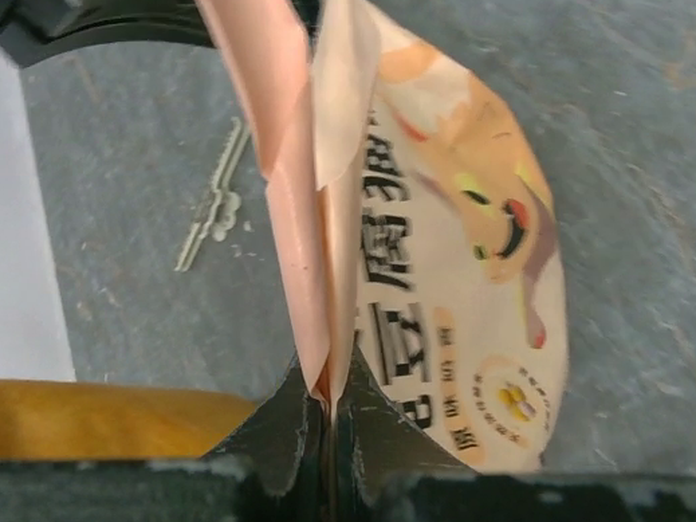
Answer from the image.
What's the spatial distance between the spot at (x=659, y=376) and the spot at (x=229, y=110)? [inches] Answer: approximately 14.6 inches
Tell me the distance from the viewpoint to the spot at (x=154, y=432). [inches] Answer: approximately 10.1 inches
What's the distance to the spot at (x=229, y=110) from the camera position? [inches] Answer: approximately 19.2 inches
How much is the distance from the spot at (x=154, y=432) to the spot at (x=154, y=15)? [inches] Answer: approximately 6.8 inches
